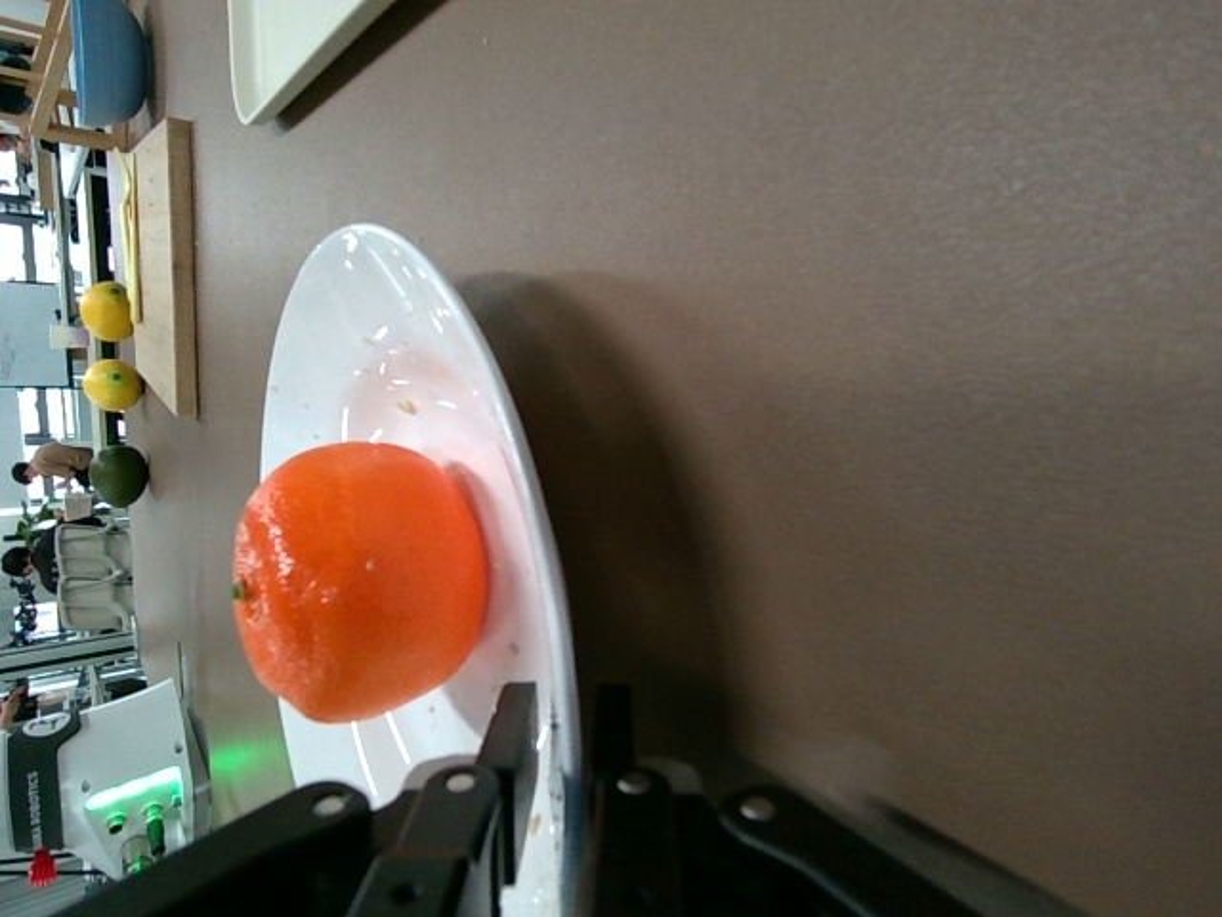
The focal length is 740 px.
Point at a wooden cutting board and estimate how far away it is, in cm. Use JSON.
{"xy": [167, 367], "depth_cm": 64.7}
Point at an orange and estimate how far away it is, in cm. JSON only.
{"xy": [358, 545], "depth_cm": 17.2}
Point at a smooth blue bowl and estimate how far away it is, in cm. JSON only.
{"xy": [107, 37], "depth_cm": 69.8}
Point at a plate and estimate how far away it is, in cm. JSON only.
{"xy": [379, 354], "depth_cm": 22.5}
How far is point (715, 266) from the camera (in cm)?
14.2
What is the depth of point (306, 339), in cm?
23.5
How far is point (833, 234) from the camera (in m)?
0.120
